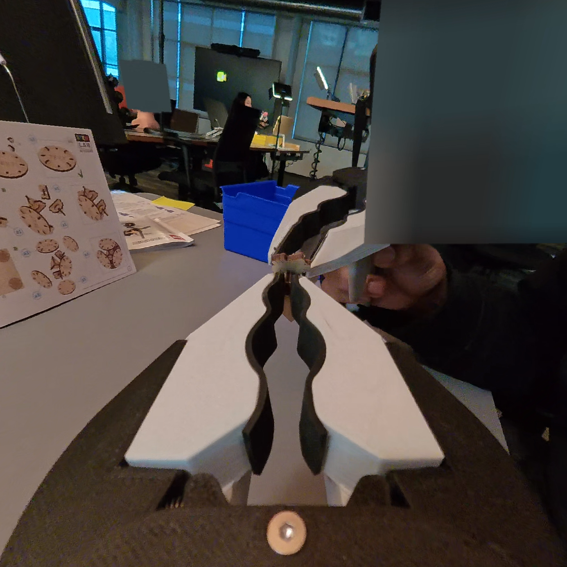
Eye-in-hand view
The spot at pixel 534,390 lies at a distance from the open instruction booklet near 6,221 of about 51.6 cm.
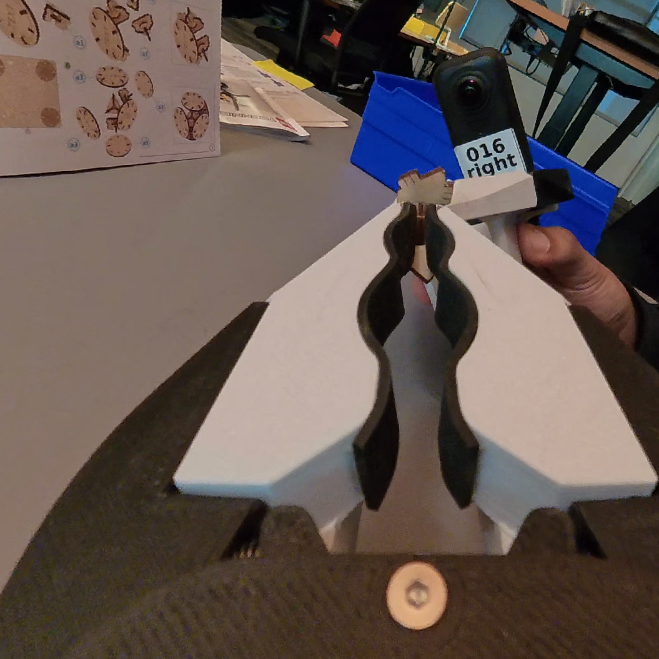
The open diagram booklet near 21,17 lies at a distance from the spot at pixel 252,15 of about 288.9 cm.
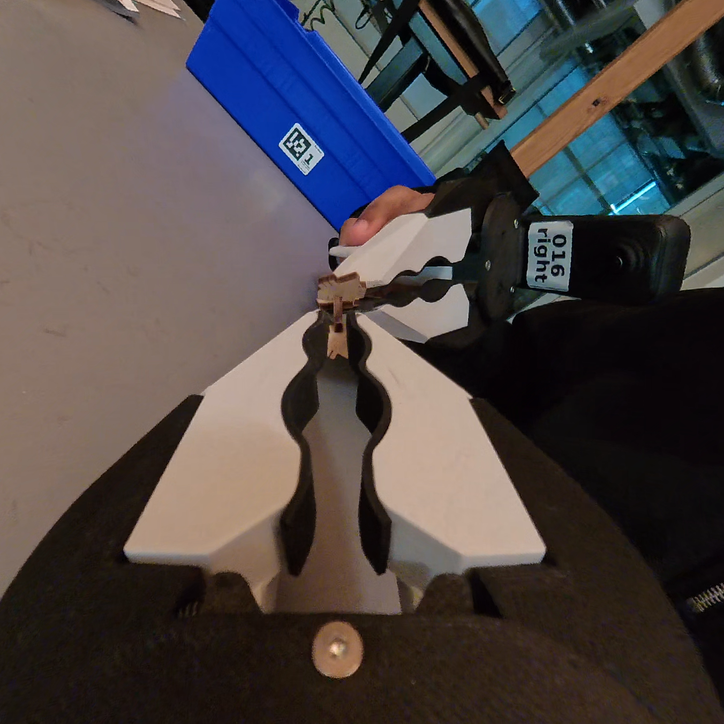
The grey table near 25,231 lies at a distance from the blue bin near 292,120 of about 32.2 cm.
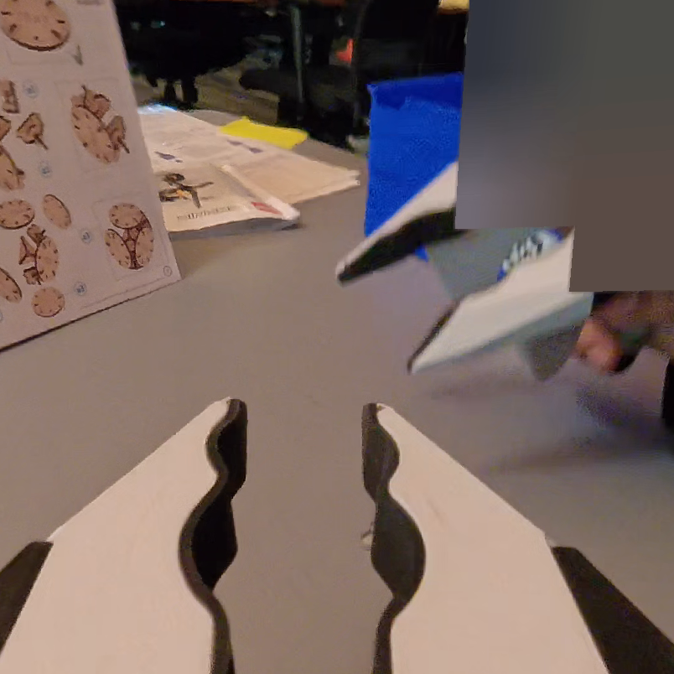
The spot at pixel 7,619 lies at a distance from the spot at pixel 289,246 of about 45.5 cm.
